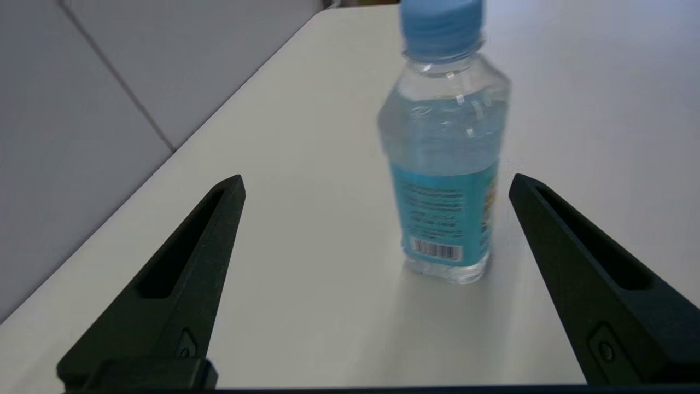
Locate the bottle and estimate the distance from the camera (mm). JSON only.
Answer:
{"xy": [444, 154], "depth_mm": 153}

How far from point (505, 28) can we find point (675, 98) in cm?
21.8

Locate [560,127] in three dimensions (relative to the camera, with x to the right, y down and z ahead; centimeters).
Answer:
(18.8, -6.8, 32.0)

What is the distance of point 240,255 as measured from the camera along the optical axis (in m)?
0.303

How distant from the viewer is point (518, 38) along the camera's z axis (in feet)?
1.430

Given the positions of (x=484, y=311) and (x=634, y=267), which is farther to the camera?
(x=484, y=311)

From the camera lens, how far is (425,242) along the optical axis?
213 mm

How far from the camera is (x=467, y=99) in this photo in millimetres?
144

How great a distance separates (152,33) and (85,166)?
0.515 ft

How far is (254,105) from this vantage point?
0.465 m

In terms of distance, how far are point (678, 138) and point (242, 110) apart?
1.487 ft

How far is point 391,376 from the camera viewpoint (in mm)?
214

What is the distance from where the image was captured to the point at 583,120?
32.0 centimetres

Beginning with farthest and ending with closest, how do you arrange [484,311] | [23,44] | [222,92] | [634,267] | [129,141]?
[222,92], [129,141], [23,44], [484,311], [634,267]

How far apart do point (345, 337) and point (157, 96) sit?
341 millimetres

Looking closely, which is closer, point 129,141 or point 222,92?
point 129,141

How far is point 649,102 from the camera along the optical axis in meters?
0.317

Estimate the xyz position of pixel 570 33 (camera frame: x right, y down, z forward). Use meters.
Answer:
(0.258, -0.201, 0.418)
